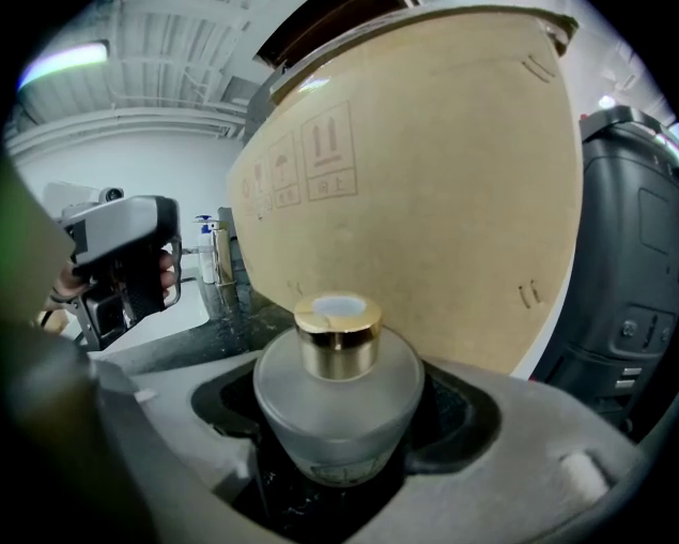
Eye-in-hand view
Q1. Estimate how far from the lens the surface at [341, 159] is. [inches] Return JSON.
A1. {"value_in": 3.9}

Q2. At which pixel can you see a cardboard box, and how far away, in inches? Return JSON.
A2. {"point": [426, 192], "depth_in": 3.0}

